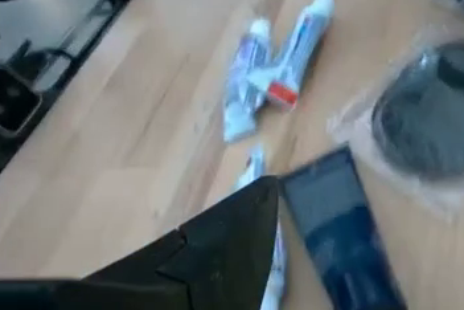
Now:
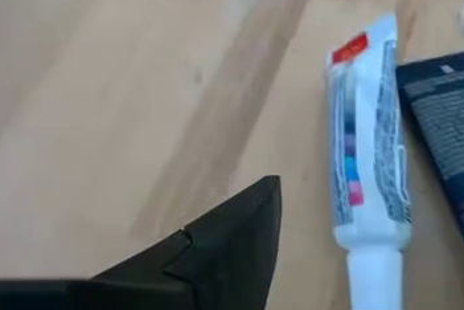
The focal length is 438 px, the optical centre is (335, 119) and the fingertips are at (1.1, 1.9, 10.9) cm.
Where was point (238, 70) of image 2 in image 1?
[182, 202]
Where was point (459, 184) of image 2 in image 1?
[313, 239]
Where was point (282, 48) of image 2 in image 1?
[211, 180]
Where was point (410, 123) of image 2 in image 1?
[288, 209]
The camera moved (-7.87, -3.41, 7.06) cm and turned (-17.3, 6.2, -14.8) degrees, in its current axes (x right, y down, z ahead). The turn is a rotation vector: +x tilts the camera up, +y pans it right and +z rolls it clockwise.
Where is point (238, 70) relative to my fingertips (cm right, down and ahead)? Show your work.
In image 1: (182, 202)
Lens distortion: small
Without the rotation = (182, 202) rotated by (17.3, -6.2, 14.8) degrees = (127, 20)
Disparity in x = 127 - 238 = -111 px
Pixels from centre = 127 - 335 = -208 px
Depth = (focal length * move right - pixels from centre * move ahead) / disparity = (438 * (-7.87) - (-208) * 7.06) / (-111) = (-3447.06 - (-1468.48)) / (-111) = -1978.58 / (-111) = 17.8 cm
Right of the camera = (x - centre x) * depth / focal length = (238 - 335) * 17.8 / 438 = -3.9 cm
Down from the camera = (y - centre y) * depth / focal length = (70 - 119) * 17.8 / 438 = -2.0 cm
From the fingertips = (right, down, depth) - fingertips = (-3.9, -2.0, 17.8) - (1.1, 1.9, 10.9) = (-5.0, -3.9, 6.9) cm
Is that point where the fingertips would close? no
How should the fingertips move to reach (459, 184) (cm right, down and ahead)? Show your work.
In image 1: (313, 239)
Lens distortion: small
Without the rotation = (313, 239) rotated by (17.3, -6.2, 14.8) degrees = (254, 90)
Disparity in x = 254 - 459 = -205 px
Pixels from centre = 254 - 335 = -81 px
Depth = (focal length * move right - pixels from centre * move ahead) / disparity = (438 * (-7.87) - (-81) * 7.06) / (-205) = (-3447.06 - (-571.86)) / (-205) = -2875.2 / (-205) = 14.0 cm
Right of the camera = (x - centre x) * depth / focal length = (459 - 335) * 14.0 / 438 = 4.0 cm
Down from the camera = (y - centre y) * depth / focal length = (184 - 119) * 14.0 / 438 = 2.1 cm
From the fingertips = (right, down, depth) - fingertips = (4.0, 2.1, 14.0) - (1.1, 1.9, 10.9) = (2.9, 0.2, 3.1) cm
Is that point where the fingertips would close? no
